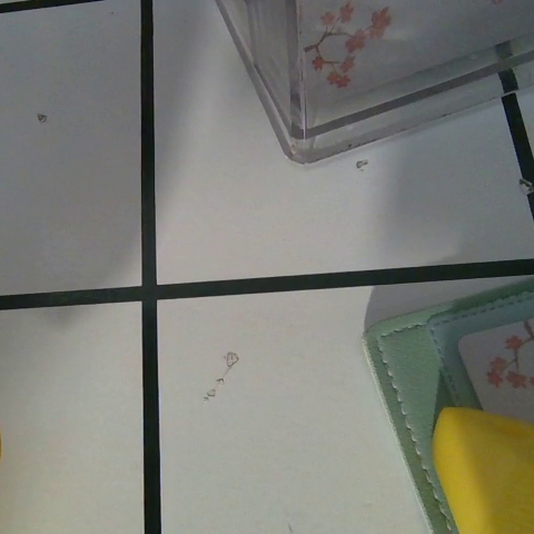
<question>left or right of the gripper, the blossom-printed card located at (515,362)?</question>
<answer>Should be right.</answer>
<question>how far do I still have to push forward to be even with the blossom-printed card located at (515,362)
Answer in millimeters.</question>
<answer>Roughly 12 millimetres ahead of the tips.</answer>
